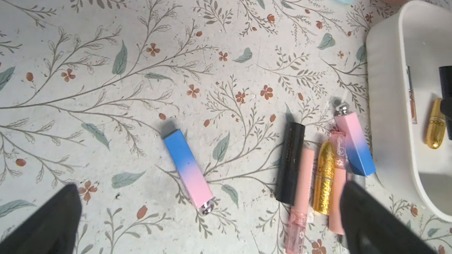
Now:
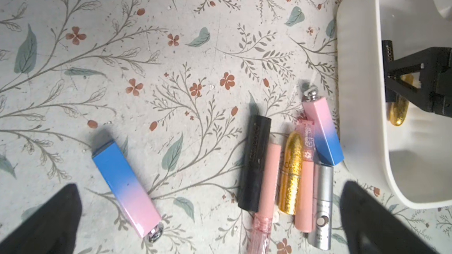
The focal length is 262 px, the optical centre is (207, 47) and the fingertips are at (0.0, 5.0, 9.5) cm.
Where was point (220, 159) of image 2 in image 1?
[260, 157]
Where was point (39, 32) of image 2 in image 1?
[129, 46]
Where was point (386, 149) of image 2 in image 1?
[414, 163]
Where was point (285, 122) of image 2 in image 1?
[318, 132]
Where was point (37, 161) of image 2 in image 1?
[123, 140]
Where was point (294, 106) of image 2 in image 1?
[327, 119]
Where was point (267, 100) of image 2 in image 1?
[302, 111]
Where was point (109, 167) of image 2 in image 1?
[175, 149]
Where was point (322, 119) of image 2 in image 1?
[353, 132]
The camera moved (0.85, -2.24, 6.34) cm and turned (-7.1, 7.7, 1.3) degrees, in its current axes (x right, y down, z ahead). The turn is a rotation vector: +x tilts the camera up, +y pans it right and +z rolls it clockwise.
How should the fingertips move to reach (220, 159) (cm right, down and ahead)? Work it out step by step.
Same point in image 1: (260, 157)
Lens distortion: small
Corrected for the turn = (260, 157) rotated by (7.1, -7.7, -1.3) degrees = (225, 118)
Disparity in y = 118 − 159 = -41 px
Pixels from centre = 118 − 47 = 71 px
Depth = (focal length × move down − pixels from centre × move ahead) / disparity = (262 × (-2.24) − 71 × 6.34) / (-41) = (-586.88 − 450.14) / (-41) = -1037.02 / (-41) = 25.3 cm
Right of the camera ≈ 1.2 cm
Down from the camera ≈ 10.2 cm
Offset = (right, down, depth) − fingertips = (1.2, 10.2, 25.3) − (0.0, 5.0, 9.5) = (1.2, 5.2, 15.8) cm
If I closed now, would that point be between the fingertips? no
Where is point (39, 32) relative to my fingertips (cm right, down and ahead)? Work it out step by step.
Same point in image 1: (129, 46)
Lens distortion: small
Corrected for the turn = (129, 46) rotated by (7.1, -7.7, -1.3) degrees = (88, 15)
Disparity in x = 88 − 39 = 49 px
Pixels from centre = 88 − 207 = -119 px
Depth = (focal length × move right − pixels from centre × move ahead) / disparity = (262 × 0.85 − (-119) × 6.34) / 49 = (222.7 − (-754.46)) / 49 = 977.16 / 49 = 19.9 cm
Right of the camera = (x − centre x) × depth / focal length = (39 − 207) × 19.9 / 262 = -12.8 cm
Down from the camera = (y − centre y) × depth / focal length = (32 − 47) × 19.9 / 262 = -1.1 cm
Offset = (right, down, depth) − fingertips = (-12.8, -1.1, 19.9) − (0.0, 5.0, 9.5) = (-12.8, -6.1, 10.4) cm
If I closed now, would that point be between the fingertips? no
